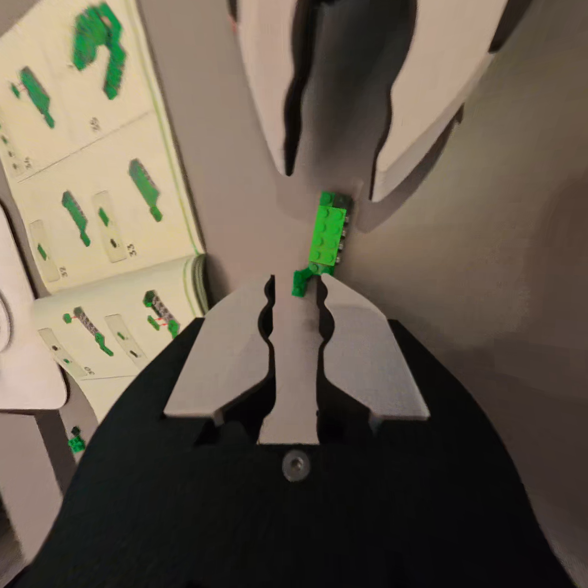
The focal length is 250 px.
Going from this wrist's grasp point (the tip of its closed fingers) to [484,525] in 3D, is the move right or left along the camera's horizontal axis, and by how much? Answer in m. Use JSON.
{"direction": "right", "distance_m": 0.032}

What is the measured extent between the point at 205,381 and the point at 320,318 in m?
0.05

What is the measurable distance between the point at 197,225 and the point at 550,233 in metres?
0.21

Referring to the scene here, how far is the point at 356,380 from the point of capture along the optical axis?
7.1 cm

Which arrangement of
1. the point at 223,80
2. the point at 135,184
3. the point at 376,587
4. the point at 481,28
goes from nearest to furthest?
the point at 376,587
the point at 481,28
the point at 223,80
the point at 135,184

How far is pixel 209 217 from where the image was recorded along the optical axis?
0.17 meters

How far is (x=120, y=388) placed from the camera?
0.23 meters

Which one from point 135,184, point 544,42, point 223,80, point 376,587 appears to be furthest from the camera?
point 135,184

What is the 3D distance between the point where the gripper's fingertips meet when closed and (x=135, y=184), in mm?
145

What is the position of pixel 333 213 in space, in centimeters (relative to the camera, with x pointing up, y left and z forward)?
(4.6, -2.2, 14.0)

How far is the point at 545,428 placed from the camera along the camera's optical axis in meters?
0.14

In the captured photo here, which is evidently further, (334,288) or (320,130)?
(320,130)

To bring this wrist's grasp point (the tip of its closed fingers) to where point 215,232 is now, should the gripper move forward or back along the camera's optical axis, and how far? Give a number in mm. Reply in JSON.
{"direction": "forward", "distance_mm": 32}

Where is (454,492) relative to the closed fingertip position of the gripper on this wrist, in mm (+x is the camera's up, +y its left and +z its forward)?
(-46, -29, -98)

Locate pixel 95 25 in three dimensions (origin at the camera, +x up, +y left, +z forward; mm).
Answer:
(184, 136, 169)

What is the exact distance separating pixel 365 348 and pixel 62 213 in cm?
26.9

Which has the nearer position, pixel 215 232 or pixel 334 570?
pixel 334 570

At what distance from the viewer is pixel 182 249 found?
0.18m

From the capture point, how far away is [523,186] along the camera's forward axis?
12.4 cm

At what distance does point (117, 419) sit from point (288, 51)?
12.7 centimetres

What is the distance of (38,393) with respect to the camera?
268mm

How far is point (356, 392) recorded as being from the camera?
6.8 cm

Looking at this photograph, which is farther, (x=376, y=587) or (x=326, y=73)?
(x=326, y=73)

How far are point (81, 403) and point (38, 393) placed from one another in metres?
0.06

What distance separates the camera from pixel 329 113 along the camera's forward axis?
0.466 feet

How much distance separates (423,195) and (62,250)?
0.944ft

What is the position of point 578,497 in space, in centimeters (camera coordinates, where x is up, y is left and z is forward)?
(-11.8, -16.6, 14.3)
